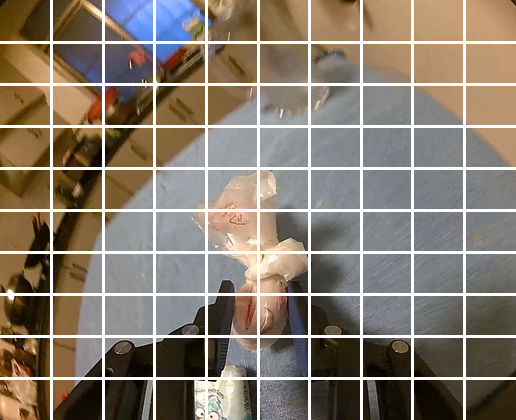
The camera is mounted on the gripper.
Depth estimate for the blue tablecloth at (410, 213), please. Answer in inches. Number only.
5.0

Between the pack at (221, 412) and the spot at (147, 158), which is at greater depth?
spot at (147, 158)

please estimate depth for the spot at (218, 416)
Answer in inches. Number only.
3.9

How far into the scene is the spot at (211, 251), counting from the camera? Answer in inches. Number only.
8.5

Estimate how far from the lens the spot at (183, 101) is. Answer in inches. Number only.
44.7

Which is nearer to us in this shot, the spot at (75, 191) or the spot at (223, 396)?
spot at (223, 396)

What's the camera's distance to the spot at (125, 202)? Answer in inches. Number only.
55.1

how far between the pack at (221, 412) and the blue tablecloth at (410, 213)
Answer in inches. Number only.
7.2

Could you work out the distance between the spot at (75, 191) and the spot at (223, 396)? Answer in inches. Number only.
74.2

